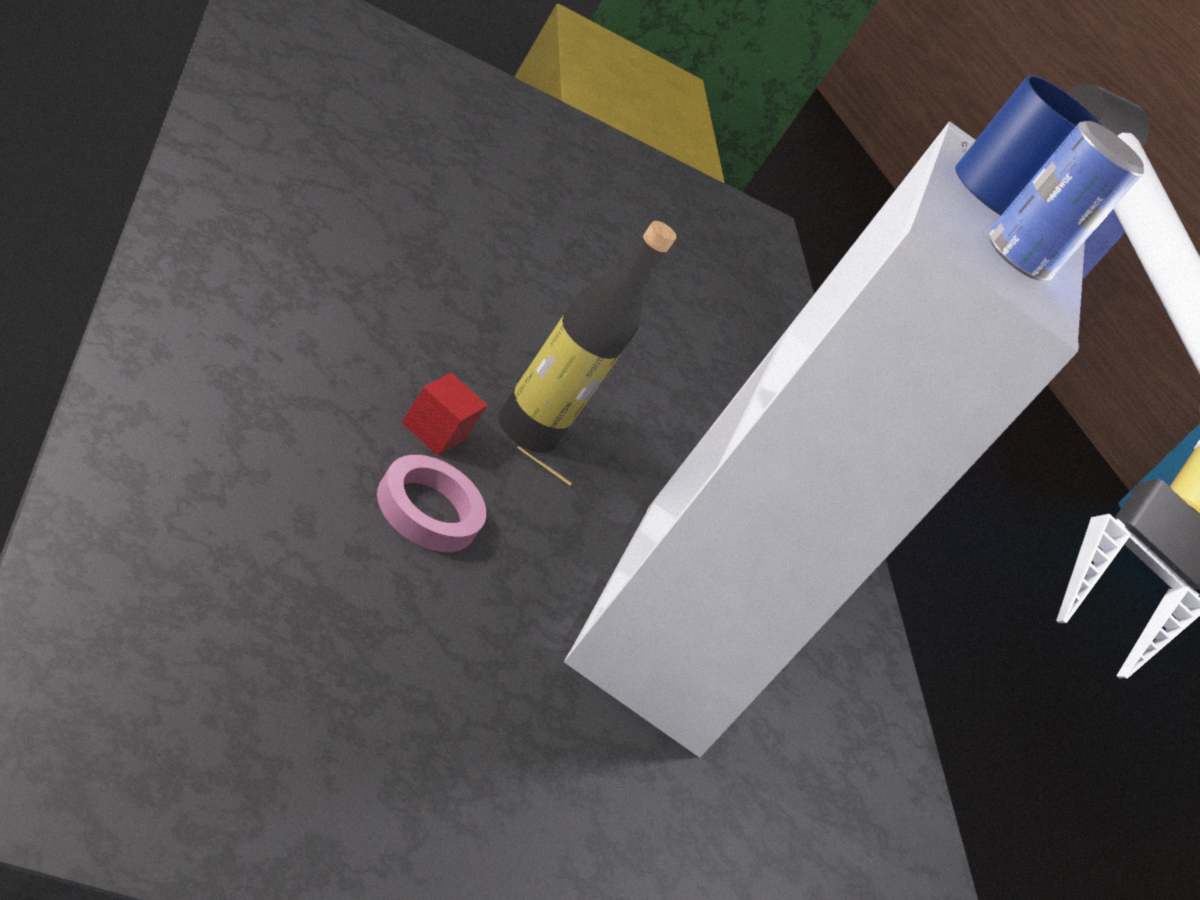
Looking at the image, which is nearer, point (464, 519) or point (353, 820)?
point (353, 820)

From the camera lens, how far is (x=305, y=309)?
170.3cm

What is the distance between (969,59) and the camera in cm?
487.8

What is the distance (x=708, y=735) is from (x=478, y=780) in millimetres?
265

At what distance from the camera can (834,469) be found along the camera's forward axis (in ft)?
4.348

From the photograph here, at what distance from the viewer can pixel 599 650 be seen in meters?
1.490

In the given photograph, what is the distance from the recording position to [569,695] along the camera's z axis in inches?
58.24

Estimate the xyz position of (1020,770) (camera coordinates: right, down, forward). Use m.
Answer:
(0.830, 0.633, 3.023)

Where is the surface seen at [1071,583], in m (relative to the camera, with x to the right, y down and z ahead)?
(0.491, 0.139, 1.593)

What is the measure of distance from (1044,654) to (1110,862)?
21.92 inches

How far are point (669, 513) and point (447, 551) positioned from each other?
0.325 metres

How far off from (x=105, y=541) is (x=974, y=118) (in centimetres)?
403.8

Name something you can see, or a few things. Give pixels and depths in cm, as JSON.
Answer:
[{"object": "cube", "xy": [444, 413], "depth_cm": 161.7}, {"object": "bottle", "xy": [582, 348], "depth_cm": 165.1}]

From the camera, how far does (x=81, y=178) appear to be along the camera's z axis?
2.800 meters

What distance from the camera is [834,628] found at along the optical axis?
5.905ft

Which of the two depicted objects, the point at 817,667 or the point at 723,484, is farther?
the point at 817,667

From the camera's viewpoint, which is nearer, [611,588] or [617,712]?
[617,712]

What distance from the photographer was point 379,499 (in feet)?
5.031
